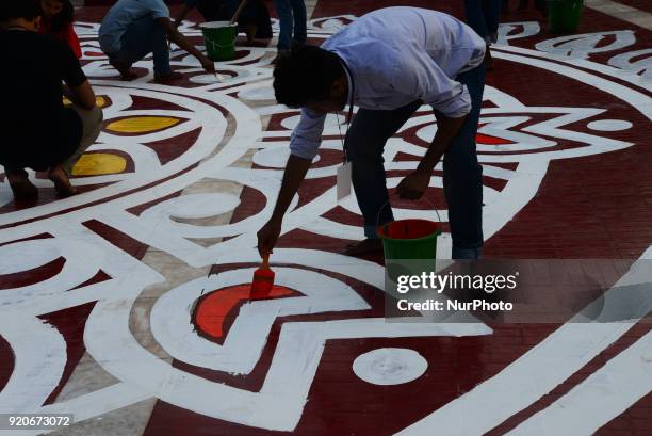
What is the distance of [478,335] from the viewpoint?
3.30 meters

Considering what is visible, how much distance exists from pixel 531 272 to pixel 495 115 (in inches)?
107

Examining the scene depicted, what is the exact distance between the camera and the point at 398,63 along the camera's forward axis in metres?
2.96

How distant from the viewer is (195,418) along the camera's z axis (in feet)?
9.45

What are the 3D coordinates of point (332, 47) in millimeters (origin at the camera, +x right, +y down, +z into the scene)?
(24, -599, 3055)

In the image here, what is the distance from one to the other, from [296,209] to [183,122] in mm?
2179

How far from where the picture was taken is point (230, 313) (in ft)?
11.7

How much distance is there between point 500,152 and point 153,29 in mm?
3558

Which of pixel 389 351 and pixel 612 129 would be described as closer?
pixel 389 351

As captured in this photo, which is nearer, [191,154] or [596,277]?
[596,277]

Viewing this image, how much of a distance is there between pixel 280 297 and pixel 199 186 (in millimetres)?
1621

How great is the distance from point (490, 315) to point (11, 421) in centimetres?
181

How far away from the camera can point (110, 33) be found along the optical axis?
7.55 metres

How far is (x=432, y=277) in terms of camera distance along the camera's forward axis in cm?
360

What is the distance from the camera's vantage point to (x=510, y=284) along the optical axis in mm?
3703

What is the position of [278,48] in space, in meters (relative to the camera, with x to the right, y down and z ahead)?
(-0.47, -1.69, 8.66)

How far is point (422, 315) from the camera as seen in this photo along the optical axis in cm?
346

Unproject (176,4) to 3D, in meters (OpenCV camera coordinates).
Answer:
(-2.13, -3.03, 12.35)

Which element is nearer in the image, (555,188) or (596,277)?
(596,277)

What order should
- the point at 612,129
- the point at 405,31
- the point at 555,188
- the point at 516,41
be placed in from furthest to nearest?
the point at 516,41 → the point at 612,129 → the point at 555,188 → the point at 405,31

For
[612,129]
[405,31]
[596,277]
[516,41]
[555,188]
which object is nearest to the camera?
[405,31]

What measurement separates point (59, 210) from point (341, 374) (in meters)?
2.40

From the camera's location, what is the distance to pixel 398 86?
118 inches
